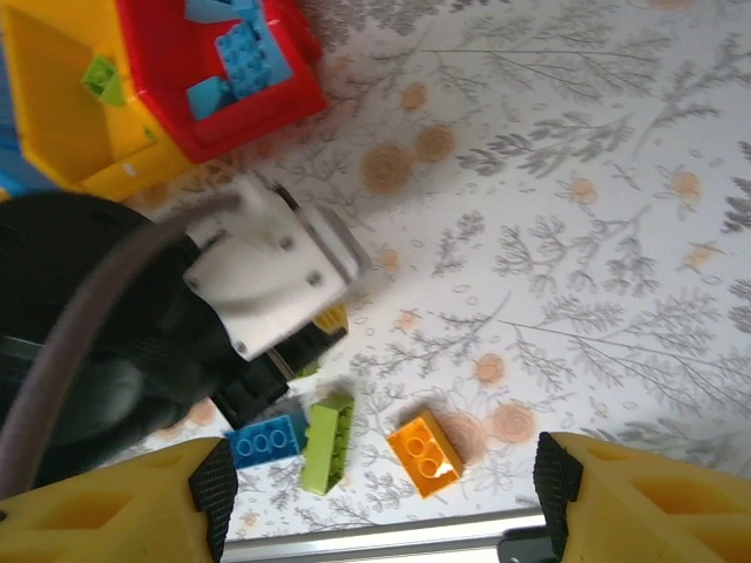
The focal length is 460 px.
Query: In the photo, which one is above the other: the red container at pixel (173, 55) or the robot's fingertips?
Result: the red container at pixel (173, 55)
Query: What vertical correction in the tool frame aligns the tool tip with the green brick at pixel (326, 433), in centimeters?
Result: down: 16.1 cm
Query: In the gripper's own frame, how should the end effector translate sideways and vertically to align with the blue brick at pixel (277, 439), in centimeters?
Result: left: 7.7 cm; down: 18.5 cm
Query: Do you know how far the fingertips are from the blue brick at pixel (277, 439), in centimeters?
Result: ~28.1 cm
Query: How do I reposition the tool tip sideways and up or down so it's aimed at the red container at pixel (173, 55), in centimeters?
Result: left: 16.0 cm; up: 8.2 cm
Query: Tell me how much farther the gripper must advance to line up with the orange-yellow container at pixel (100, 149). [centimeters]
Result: ~36.3 cm
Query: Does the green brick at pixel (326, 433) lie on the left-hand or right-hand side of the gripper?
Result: left
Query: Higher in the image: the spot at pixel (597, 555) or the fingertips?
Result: the fingertips
